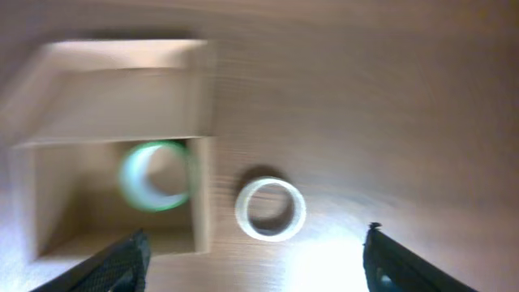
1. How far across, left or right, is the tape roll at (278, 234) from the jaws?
right by 3.1 centimetres
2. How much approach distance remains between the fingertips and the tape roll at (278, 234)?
around 23.4 centimetres
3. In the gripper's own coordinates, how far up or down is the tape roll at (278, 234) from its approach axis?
down by 21.7 centimetres
